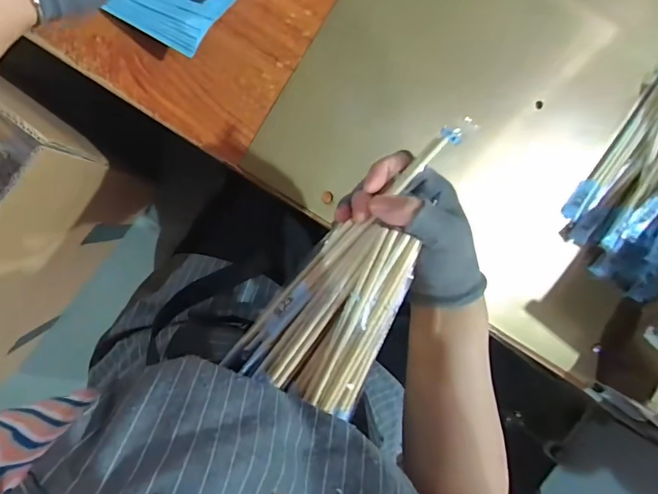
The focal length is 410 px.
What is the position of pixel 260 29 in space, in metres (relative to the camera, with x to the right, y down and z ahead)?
(-0.075, -0.232, 0.433)

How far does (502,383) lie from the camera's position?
1.145 metres

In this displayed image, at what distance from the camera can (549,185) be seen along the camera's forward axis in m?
0.576

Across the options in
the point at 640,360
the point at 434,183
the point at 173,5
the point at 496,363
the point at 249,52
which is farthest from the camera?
the point at 496,363

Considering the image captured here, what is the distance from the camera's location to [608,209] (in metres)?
0.536

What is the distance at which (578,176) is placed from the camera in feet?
1.797

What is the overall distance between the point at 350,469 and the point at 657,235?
474 mm

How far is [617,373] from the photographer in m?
0.562

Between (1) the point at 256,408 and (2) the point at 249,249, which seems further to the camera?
(2) the point at 249,249

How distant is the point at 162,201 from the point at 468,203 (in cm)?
63.5

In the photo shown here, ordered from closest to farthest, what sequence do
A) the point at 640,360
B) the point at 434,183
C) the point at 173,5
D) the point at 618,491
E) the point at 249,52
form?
the point at 434,183
the point at 173,5
the point at 249,52
the point at 640,360
the point at 618,491

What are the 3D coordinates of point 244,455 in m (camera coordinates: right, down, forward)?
(-0.049, 0.118, 0.231)

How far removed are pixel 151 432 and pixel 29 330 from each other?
2.336 ft

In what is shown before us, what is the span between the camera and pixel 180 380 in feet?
0.861

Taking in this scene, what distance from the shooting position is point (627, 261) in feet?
1.764

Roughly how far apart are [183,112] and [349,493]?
0.381m

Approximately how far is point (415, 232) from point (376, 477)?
0.541 ft

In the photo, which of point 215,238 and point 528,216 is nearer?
point 215,238

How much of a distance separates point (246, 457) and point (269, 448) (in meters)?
0.020

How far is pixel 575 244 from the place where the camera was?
550mm

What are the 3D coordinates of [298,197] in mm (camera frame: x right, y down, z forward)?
(-37, -56, 465)

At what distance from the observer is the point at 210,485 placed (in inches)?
8.01
